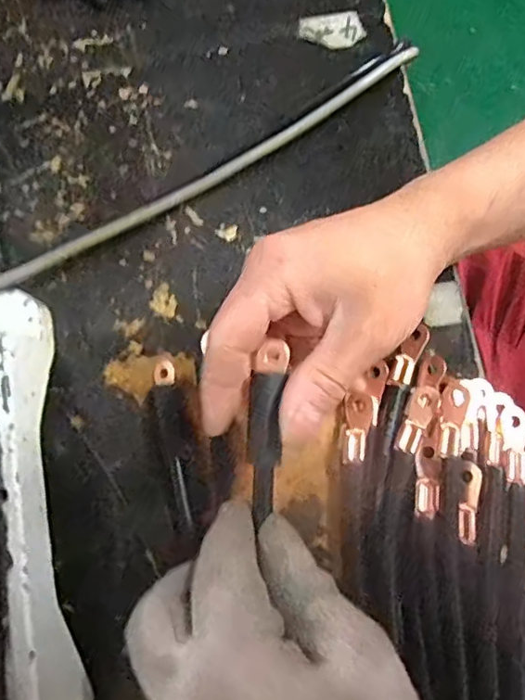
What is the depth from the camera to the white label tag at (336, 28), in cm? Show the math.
Edge pixels: (297, 37), (364, 28)
Physical size across the view ≈ 4.3 cm
Apparent size = √((364 - 297)² + (37 - 28)²) = 68 px
Focal length ≈ 570 px
Depth = focal length · physical size / apparent size = 570 · 4.3 / 68 = 36.0 cm
